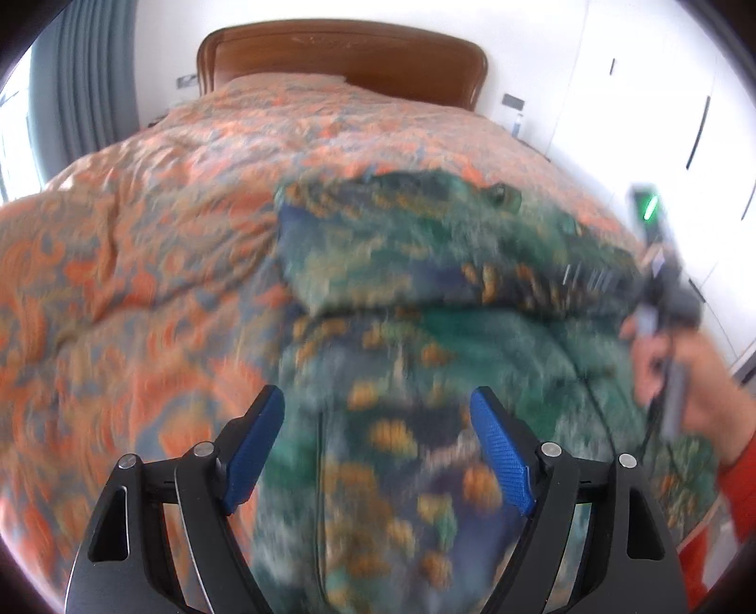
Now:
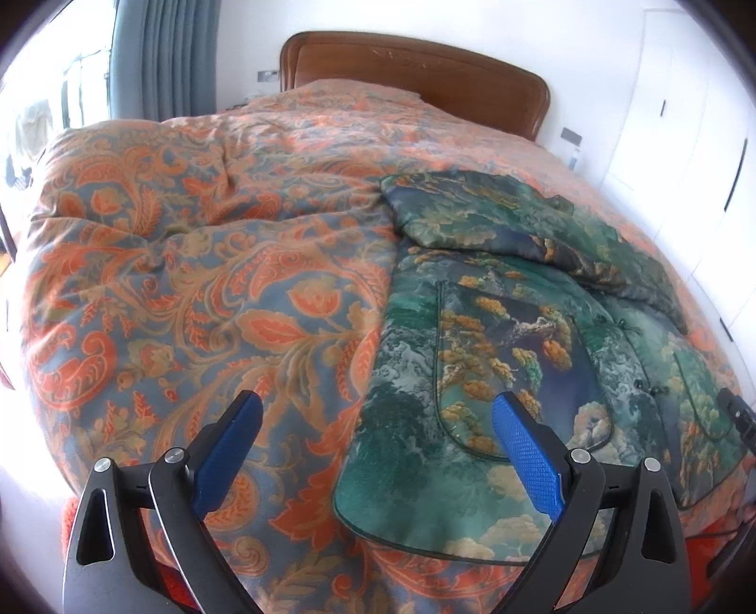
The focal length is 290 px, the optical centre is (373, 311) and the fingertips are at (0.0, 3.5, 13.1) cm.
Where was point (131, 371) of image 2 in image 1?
[64, 539]
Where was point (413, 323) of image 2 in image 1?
[286, 486]
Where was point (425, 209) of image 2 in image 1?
[310, 252]
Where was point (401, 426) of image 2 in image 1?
out of view
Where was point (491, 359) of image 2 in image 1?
[387, 522]
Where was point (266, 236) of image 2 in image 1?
[137, 346]
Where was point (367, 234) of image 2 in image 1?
[245, 310]
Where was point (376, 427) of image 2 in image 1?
out of view
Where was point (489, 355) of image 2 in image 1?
[384, 518]
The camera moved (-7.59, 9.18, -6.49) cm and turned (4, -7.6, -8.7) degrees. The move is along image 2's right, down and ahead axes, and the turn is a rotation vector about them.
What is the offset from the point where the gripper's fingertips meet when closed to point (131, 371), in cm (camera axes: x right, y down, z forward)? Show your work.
In image 1: (64, 539)
Lens distortion: too large to triangulate
Depth by eye ≈ 14.2 cm
Right of the camera ≈ -16.4 cm
Down from the camera ≈ 4.1 cm
Offset = (right, down, depth) - fingertips = (-16.4, 4.1, 14.2) - (0.0, 3.5, 13.1) = (-16.4, 0.6, 1.1) cm
Between the fingers? no
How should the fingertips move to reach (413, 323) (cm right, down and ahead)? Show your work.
In image 1: (286, 486)
Lens distortion: too large to triangulate
Depth by eye ≈ 20.9 cm
Right of the camera = (x - centre x) · depth / focal length = (413 - 373) · 20.9 / 290 = 2.9 cm
Down from the camera = (y - centre y) · depth / focal length = (323 - 311) · 20.9 / 290 = 0.9 cm
Offset = (right, down, depth) - fingertips = (2.9, 0.9, 20.9) - (0.0, 3.5, 13.1) = (2.9, -2.6, 7.8) cm
Between the fingers? no
